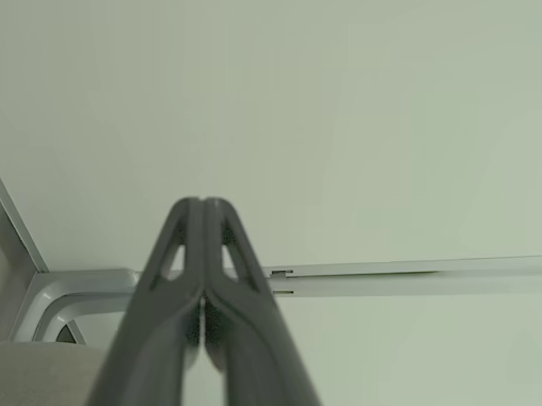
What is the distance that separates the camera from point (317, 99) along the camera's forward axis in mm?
668

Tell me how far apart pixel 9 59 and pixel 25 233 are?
29.0 cm

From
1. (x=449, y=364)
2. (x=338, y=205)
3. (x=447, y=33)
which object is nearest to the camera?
(x=447, y=33)

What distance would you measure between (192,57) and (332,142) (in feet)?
0.70

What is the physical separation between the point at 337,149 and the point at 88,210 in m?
0.37

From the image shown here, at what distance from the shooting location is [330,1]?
0.60 m

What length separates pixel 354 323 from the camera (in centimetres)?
90.3

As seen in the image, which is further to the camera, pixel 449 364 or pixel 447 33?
pixel 449 364

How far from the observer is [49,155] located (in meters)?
0.69

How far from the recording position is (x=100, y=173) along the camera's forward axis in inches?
28.01

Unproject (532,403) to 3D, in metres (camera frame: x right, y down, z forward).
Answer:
(0.498, 0.384, 1.041)

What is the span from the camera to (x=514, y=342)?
3.065 ft

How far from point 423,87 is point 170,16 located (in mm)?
314

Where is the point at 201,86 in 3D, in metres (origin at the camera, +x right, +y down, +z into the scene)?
(-0.087, -0.146, 0.648)

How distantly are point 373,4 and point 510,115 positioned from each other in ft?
0.75

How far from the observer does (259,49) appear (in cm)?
62.6

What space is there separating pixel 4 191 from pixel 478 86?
652mm

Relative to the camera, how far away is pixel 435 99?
0.67 meters

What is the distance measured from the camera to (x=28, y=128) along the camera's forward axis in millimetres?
663

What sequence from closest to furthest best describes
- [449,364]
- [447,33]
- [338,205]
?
1. [447,33]
2. [338,205]
3. [449,364]

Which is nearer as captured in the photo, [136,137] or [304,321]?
[136,137]

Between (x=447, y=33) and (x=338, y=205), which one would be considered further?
(x=338, y=205)

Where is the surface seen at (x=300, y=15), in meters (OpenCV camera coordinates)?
(0.033, -0.213, 0.605)
